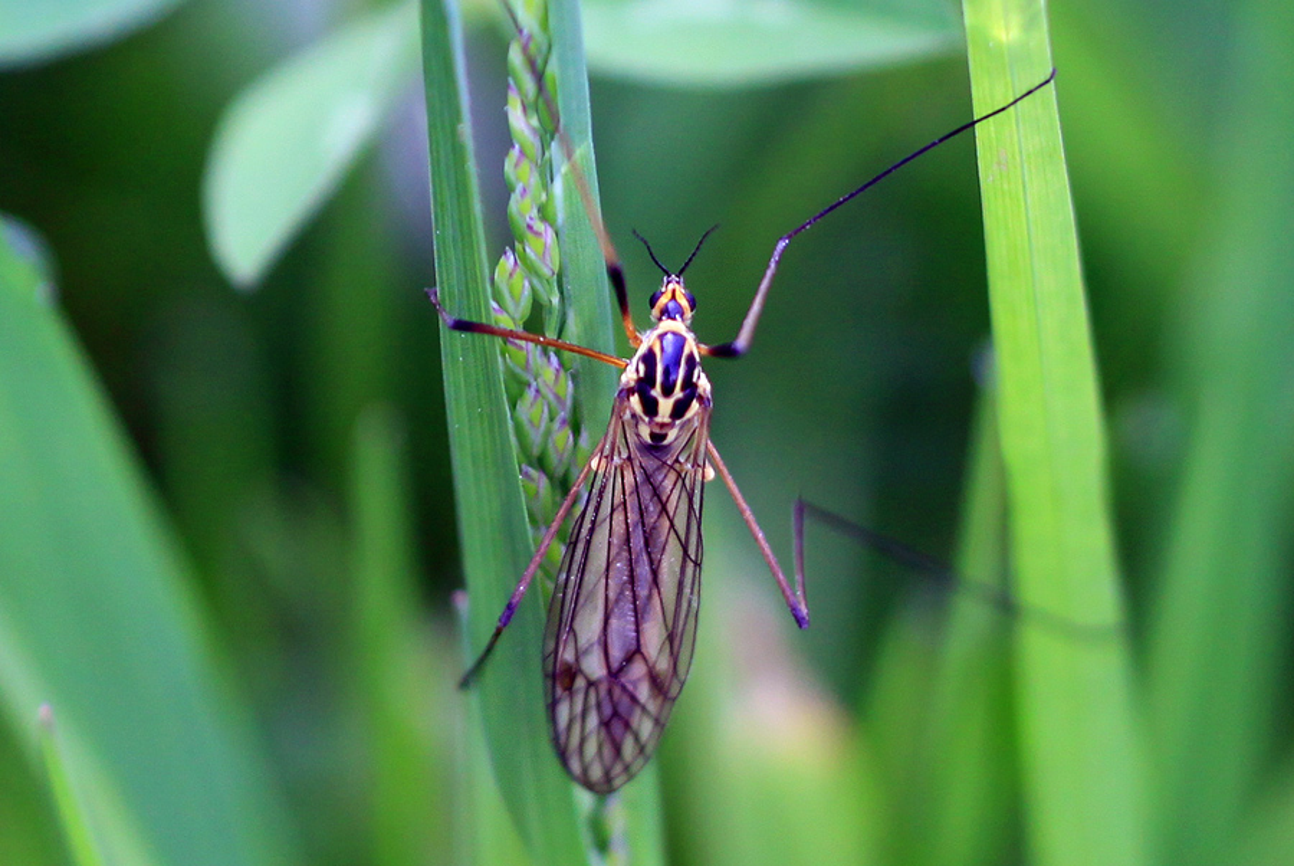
Could you estimate how far the crane fly is from the camera?
A. 0.056 meters B. 0.020 meters C. 0.012 meters D. 0.034 meters
-> A
